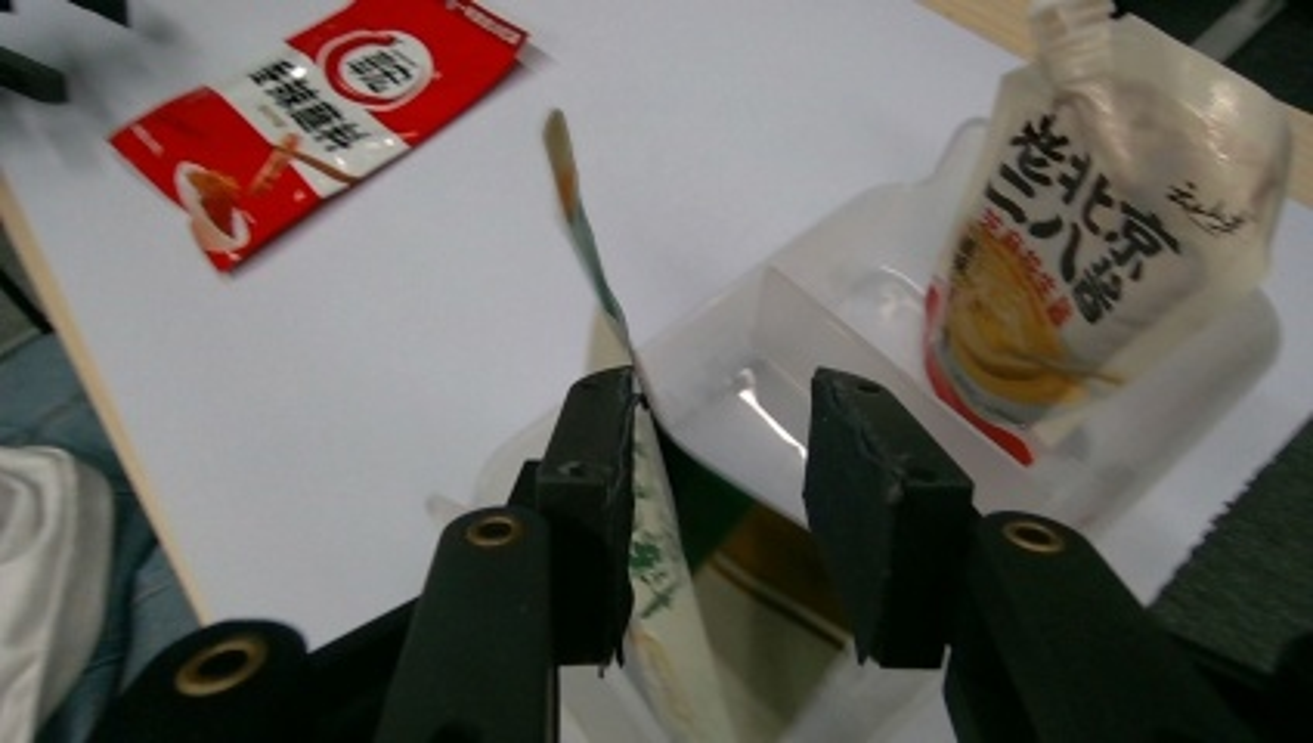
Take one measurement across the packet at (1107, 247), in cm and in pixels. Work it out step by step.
Actual span ≈ 8.7 cm
Edge pixels: (967, 197), (1241, 296)
Apparent span = √((1241 − 967)² + (296 − 197)²) = 291 px
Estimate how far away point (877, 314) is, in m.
0.32
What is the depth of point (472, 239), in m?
0.36
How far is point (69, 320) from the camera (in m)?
0.36
